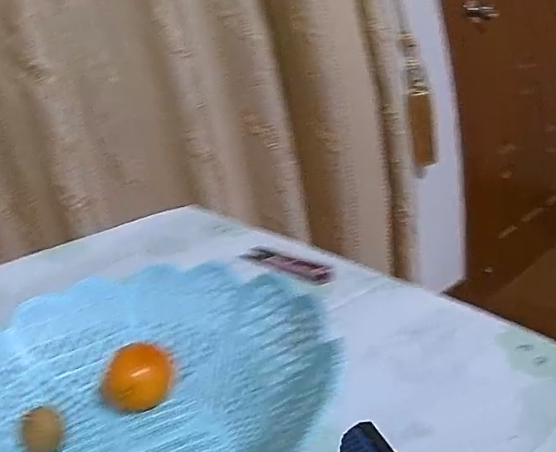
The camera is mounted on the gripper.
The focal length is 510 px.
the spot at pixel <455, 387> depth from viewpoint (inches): 10
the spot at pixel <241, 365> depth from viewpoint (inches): 10
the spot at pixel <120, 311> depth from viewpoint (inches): 12
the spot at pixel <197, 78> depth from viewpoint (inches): 31
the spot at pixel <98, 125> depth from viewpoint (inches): 30
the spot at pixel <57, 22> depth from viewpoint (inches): 28
